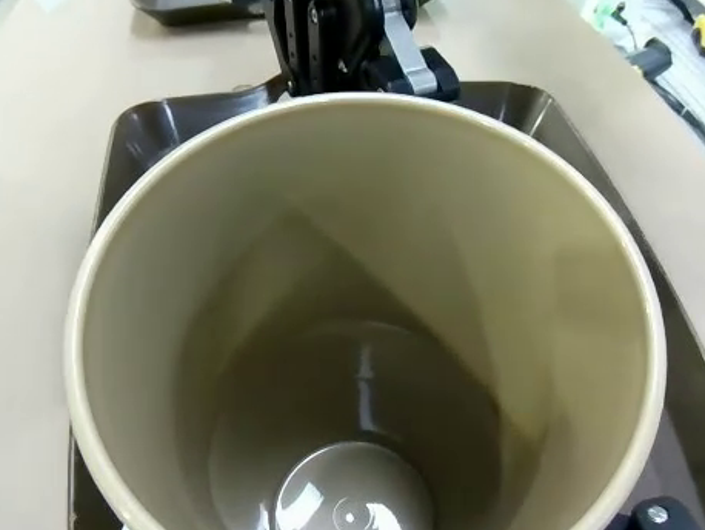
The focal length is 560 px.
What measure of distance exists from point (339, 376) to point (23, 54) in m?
0.427

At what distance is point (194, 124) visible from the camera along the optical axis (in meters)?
0.335

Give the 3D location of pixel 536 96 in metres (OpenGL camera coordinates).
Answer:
(0.126, 0.114, -0.355)

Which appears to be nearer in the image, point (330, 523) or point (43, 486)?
point (330, 523)

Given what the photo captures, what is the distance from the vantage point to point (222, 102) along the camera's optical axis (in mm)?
333

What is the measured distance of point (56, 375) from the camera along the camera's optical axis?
0.237m

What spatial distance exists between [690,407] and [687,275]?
0.346 ft

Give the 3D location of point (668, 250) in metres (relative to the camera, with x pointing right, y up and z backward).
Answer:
(0.202, 0.008, -0.317)

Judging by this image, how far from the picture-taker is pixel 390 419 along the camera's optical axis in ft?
0.612

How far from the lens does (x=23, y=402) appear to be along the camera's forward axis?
22.6 cm

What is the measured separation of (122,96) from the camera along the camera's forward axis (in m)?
0.371

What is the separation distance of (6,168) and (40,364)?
15.9 cm

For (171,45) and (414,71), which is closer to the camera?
(414,71)

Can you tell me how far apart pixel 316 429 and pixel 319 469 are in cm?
1.6

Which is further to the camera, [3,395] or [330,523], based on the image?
[3,395]

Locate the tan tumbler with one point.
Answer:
(354, 379)

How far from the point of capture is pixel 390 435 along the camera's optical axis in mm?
190

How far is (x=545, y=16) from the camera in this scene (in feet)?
1.644
